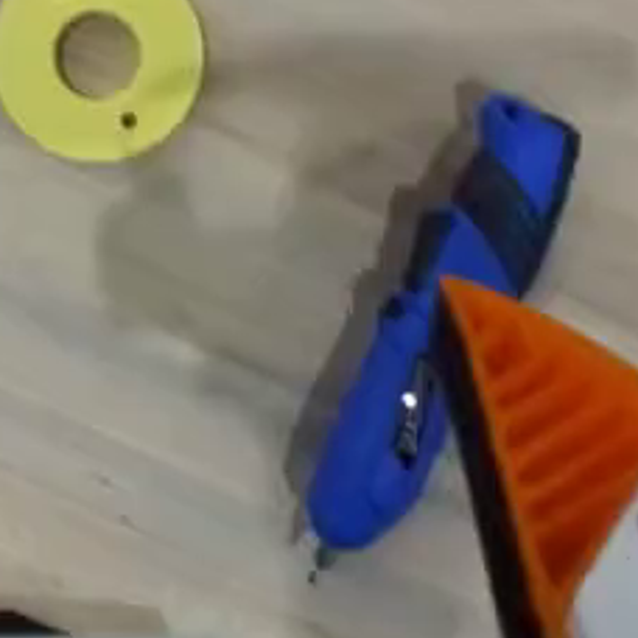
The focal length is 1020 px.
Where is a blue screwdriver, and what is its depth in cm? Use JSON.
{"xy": [485, 230], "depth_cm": 41.4}
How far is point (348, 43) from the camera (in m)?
0.44
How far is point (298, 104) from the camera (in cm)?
44.3
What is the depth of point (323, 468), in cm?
43.6
